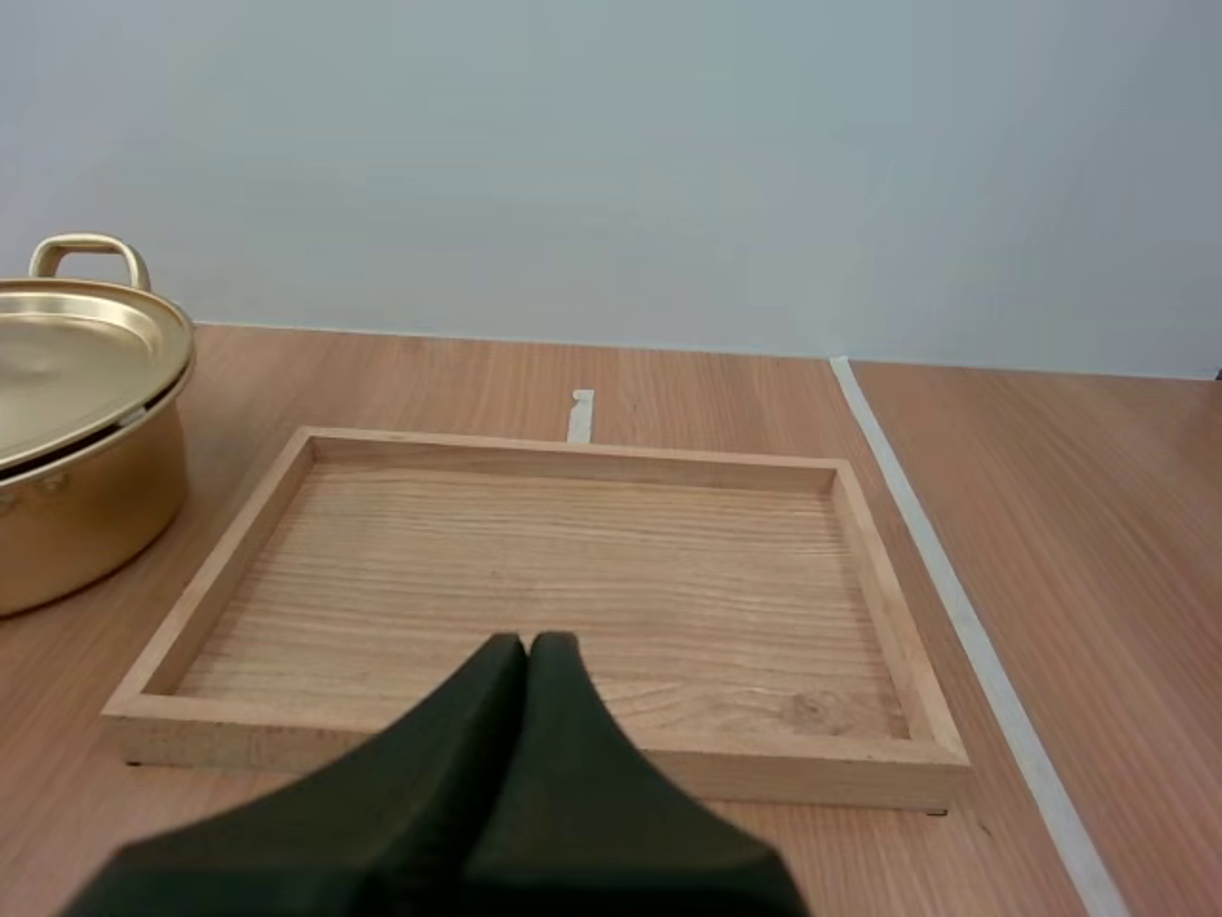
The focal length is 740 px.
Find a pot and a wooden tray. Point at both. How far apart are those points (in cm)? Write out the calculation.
Pot: at (96, 354), depth ≈ 29.8 cm
Wooden tray: at (728, 593), depth ≈ 29.4 cm
Difference in the image plane ≈ 27.3 cm
Depth difference = 29.8 - 29.4 = 0.4 cm
Distance = √(difference in the image plane² + depth difference²) = √(27.3² + 0.4²) = 27.3 cm
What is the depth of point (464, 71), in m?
0.386
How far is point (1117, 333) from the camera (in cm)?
46.8
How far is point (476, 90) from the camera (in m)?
0.392
